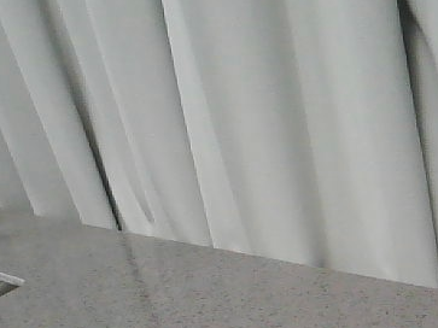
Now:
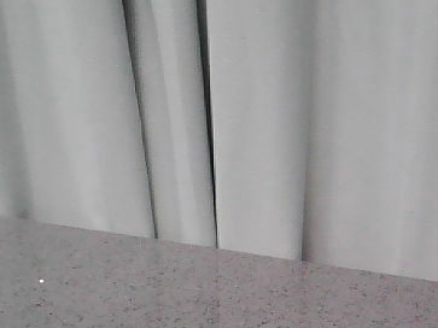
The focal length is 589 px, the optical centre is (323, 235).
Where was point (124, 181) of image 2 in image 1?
[412, 236]
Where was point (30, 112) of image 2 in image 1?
[326, 174]
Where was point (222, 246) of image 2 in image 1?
out of view
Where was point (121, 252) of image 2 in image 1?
[413, 306]
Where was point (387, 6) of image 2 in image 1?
out of view
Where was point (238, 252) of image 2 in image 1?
out of view
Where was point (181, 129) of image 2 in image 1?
out of view
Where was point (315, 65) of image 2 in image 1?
out of view
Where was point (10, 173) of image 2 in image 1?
[311, 227]
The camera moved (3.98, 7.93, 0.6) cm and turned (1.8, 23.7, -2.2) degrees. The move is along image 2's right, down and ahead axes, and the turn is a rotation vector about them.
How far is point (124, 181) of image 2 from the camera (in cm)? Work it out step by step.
In image 1: (412, 236)
Lens distortion: small
Corrected for the turn = (412, 236) rotated by (-1.8, -23.7, 2.2) degrees = (164, 254)
Disparity in y = 254 - 181 = 73 px
Pixels from centre = 254 - 235 = 19 px
Depth = (focal length * move down - pixels from centre * move ahead) / disparity = (589 * 7.93 - 19 * 0.6) / 73 = (4670.77 - 11.4) / 73 = 4659.37 / 73 = 63.8 cm
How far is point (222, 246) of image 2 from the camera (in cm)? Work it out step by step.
In image 1: out of view, so can't triangulate
Estimated depth ≈ 65.2 cm
